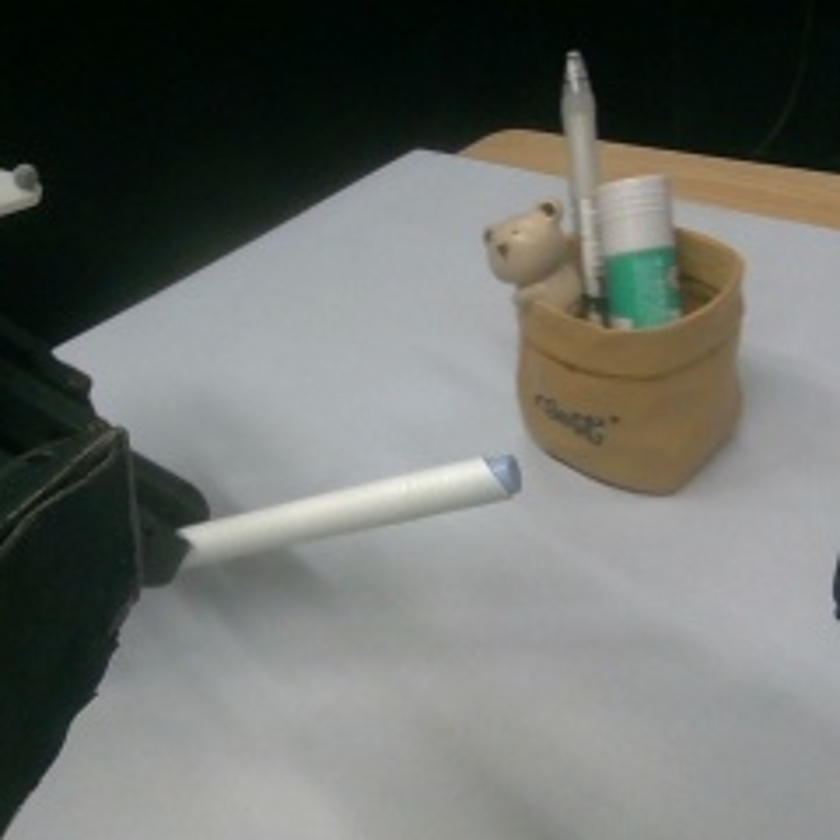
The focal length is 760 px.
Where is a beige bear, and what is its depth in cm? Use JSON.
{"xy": [530, 246], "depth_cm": 25.6}
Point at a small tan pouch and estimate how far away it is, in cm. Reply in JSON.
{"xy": [628, 393], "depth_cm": 25.6}
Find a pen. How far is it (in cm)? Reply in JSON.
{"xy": [575, 103], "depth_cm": 27.9}
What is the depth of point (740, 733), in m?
0.212
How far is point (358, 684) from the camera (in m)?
0.254
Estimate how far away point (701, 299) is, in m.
0.283
